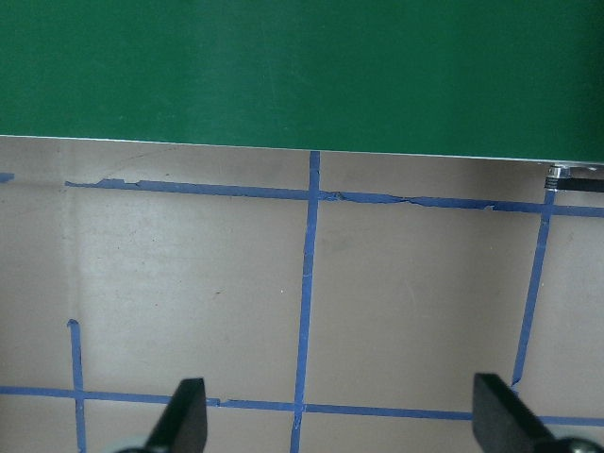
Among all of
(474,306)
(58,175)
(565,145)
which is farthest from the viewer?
(474,306)

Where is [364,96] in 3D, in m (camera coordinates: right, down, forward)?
(0.049, -0.105, 0.351)

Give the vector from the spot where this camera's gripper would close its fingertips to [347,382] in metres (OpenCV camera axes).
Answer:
(0.037, 0.114, 0.325)

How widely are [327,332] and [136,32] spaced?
0.335 m

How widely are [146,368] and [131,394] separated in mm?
37

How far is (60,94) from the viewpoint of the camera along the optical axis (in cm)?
35.1

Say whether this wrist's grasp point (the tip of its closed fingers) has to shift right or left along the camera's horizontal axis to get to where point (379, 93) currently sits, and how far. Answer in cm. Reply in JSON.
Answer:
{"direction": "right", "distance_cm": 4.9}

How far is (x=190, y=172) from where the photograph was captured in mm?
436

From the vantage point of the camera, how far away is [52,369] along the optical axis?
48.1 centimetres

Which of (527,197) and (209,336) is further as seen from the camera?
(209,336)

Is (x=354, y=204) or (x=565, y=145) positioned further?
(x=354, y=204)

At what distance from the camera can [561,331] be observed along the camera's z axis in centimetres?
47.2

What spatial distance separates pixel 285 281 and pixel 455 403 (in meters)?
0.238

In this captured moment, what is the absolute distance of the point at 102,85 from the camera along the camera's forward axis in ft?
1.149

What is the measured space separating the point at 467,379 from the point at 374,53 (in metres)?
0.359

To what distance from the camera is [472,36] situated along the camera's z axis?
1.125 ft

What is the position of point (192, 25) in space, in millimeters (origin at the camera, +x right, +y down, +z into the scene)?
(-87, -159, 343)

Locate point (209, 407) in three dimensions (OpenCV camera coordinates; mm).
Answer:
(-106, 202, 493)

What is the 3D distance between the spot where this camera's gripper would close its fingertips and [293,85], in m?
0.256

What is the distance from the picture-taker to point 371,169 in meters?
0.435

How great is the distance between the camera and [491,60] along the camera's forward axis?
0.346m

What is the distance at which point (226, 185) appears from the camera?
439 mm

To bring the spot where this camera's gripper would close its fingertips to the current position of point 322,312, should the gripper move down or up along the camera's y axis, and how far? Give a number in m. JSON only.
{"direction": "down", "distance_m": 0.033}

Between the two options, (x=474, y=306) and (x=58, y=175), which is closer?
(x=58, y=175)

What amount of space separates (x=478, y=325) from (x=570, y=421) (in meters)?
0.166

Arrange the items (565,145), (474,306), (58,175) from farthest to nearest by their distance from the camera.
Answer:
(474,306) > (58,175) > (565,145)

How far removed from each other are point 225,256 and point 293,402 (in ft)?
0.604
